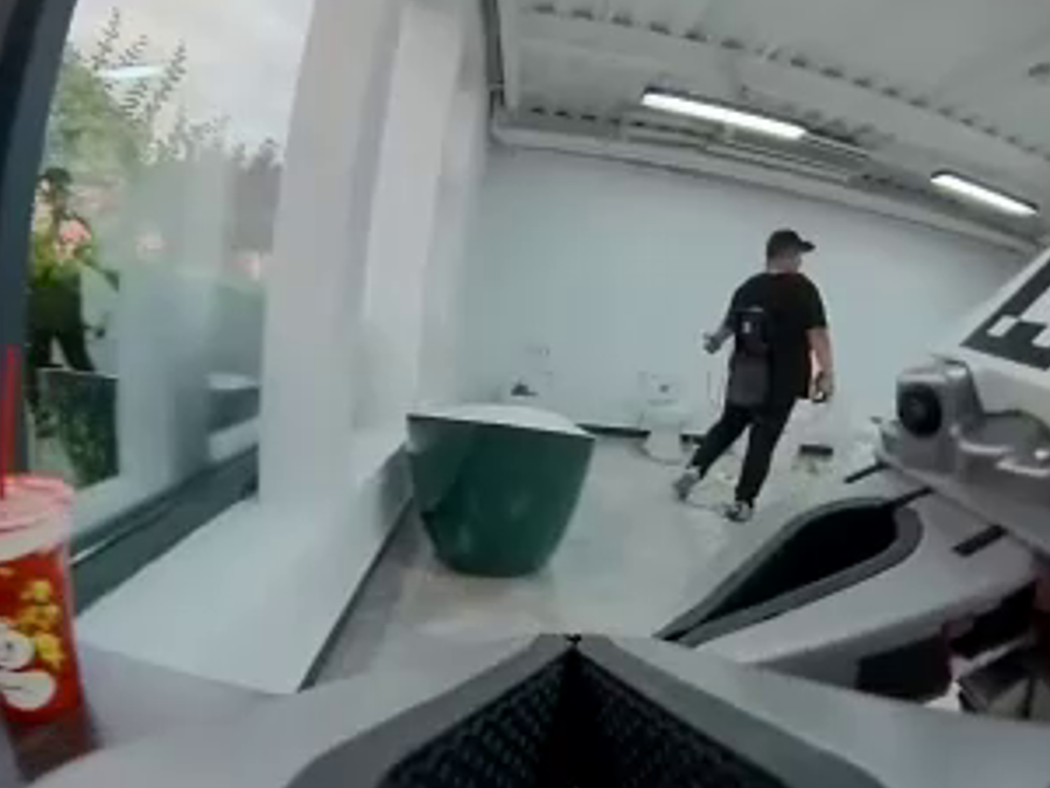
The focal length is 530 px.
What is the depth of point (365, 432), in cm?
218.4
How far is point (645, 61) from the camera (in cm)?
298.3
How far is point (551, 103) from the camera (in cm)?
398.0
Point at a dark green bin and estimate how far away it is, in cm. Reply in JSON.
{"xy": [502, 488], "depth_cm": 186.9}
